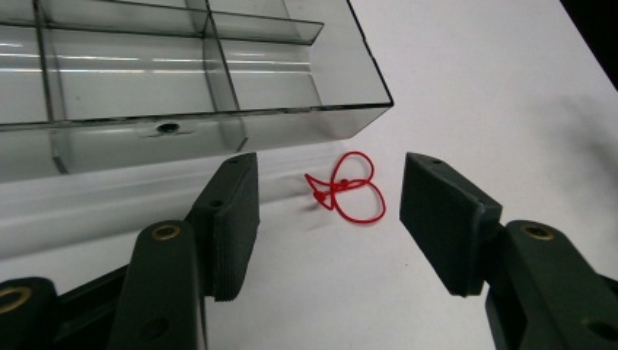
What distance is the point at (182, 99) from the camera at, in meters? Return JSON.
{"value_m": 0.140}
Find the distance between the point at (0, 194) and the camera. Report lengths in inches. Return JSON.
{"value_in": 4.1}
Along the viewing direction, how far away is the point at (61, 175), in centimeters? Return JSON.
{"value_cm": 11.2}
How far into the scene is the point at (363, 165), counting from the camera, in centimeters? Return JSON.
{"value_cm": 17.5}
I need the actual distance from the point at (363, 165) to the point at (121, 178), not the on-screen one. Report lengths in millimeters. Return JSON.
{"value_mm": 116}
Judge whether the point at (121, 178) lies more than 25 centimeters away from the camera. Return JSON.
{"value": false}
